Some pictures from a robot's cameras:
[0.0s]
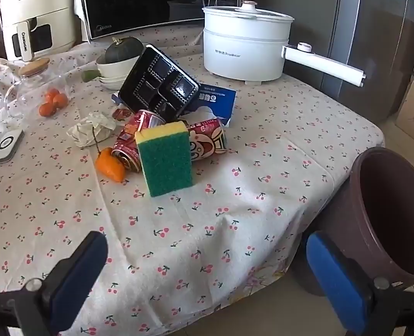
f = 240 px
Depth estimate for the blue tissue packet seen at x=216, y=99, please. 37.4 centimetres
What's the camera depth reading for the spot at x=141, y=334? 22.5 centimetres
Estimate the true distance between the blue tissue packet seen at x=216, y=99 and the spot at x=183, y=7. 40.2 centimetres
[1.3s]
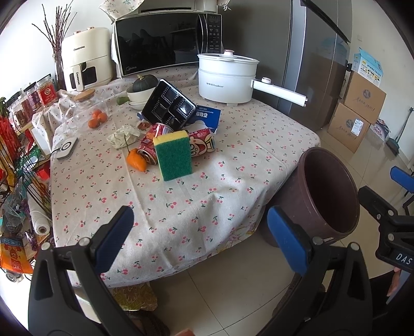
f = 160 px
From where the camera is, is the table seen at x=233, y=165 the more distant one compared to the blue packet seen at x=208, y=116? no
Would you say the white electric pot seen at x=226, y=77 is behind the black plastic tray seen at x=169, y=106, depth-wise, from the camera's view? yes
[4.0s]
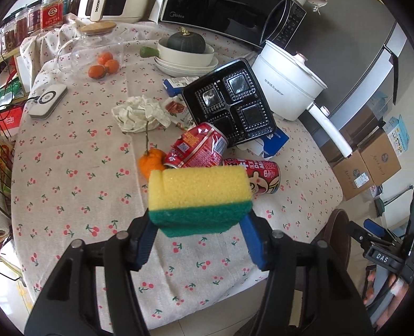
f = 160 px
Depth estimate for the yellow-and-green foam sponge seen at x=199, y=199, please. 8.7 centimetres
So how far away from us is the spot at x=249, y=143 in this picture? 28.7 centimetres
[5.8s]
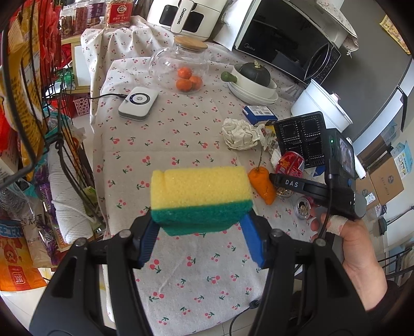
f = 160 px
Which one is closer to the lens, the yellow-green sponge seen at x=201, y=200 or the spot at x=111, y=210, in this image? the yellow-green sponge seen at x=201, y=200
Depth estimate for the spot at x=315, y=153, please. 27.7 centimetres
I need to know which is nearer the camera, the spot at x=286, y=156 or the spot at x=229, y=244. the spot at x=229, y=244
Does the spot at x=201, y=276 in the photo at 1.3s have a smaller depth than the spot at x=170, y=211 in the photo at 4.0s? no
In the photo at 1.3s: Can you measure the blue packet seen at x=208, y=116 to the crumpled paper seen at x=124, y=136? 21.3 centimetres
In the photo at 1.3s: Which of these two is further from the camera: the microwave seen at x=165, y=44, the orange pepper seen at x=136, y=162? the microwave
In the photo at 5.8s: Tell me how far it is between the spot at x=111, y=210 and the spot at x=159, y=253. 8.2 centimetres
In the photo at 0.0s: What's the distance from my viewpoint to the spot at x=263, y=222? 27.0 centimetres
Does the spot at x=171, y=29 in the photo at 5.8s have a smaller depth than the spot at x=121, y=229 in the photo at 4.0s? no
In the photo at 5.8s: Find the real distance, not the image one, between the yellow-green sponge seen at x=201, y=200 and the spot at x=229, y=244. 15.4 centimetres
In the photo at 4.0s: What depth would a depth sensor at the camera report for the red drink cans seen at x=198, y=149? 21.4 centimetres
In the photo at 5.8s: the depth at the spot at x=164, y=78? 33.7 centimetres
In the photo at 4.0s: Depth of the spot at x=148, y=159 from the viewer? 19.9 centimetres
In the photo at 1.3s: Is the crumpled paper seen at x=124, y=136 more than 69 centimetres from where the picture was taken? no
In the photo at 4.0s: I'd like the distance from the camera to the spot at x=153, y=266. 15.6 centimetres
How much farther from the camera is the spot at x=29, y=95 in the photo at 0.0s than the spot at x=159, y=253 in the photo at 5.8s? 24.4 centimetres
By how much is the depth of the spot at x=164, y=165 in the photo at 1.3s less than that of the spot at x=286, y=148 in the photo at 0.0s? 8.4 centimetres
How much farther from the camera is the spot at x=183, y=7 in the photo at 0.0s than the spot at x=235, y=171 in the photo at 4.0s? 46.4 centimetres
